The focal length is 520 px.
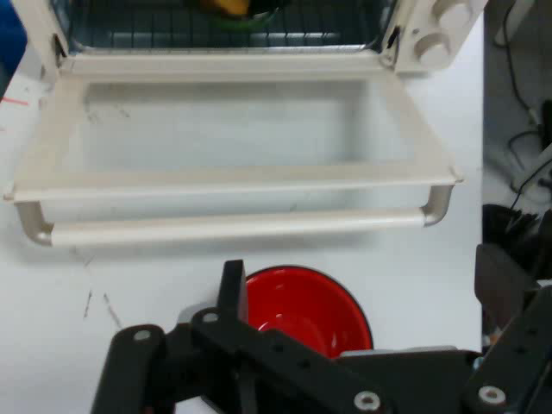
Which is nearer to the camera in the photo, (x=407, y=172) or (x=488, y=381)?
(x=488, y=381)

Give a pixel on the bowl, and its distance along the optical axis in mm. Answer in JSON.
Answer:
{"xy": [306, 305], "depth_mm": 514}

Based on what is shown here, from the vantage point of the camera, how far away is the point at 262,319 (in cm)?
51.0

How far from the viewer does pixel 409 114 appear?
0.552 m

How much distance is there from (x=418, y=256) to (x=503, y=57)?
1383 millimetres

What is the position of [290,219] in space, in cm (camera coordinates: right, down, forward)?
(1.2, 1.2, 47.3)

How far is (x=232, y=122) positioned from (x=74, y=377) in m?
0.321

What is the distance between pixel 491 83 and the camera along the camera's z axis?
1664 millimetres

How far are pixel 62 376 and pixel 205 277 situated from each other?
0.161 meters

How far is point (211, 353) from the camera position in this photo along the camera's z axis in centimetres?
12.8

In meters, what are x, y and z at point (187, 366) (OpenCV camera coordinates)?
(-0.022, 0.040, 0.130)

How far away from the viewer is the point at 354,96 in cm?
64.9

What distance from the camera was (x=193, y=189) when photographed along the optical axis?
1.530 feet

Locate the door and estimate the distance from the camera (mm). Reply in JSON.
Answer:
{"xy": [234, 147], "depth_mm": 606}

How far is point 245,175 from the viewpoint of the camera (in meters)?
0.483

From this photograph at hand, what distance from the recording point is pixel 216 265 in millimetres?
548

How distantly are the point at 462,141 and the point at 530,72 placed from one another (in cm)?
125.5

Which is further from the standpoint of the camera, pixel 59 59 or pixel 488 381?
pixel 59 59
